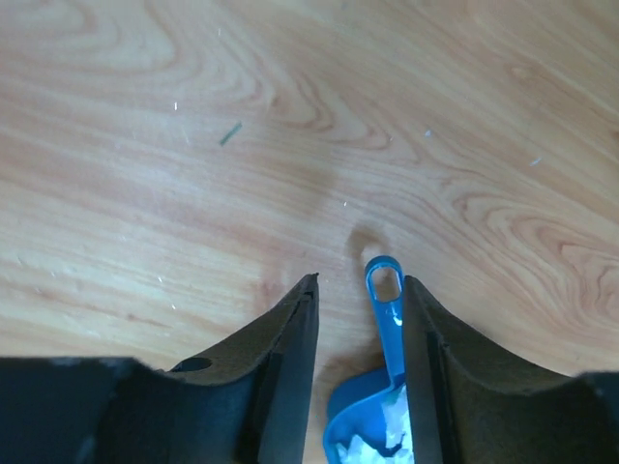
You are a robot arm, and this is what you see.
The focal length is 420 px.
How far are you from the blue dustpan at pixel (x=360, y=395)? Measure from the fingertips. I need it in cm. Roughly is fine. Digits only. 11
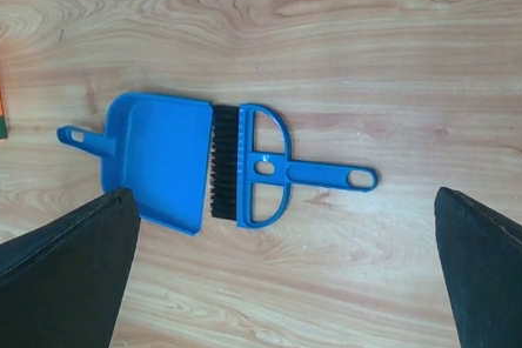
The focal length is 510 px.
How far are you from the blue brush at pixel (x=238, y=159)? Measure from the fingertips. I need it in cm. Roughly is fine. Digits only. 29
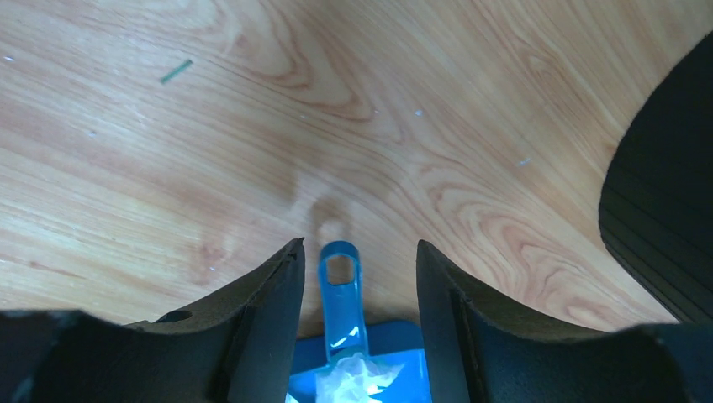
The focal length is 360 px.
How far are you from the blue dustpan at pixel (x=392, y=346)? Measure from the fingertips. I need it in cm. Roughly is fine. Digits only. 8
